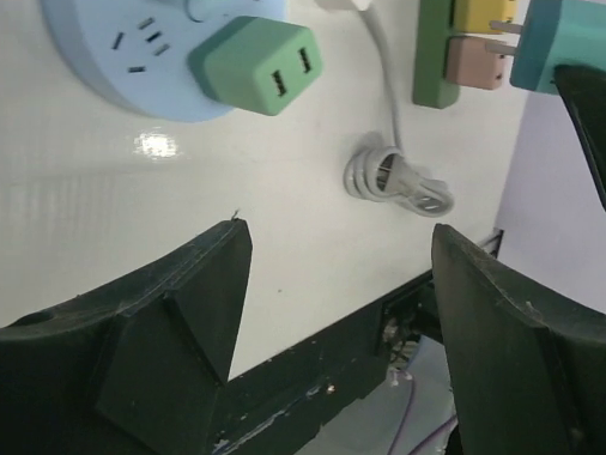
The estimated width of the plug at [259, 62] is 55 mm.
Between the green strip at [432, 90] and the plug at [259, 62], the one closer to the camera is the plug.
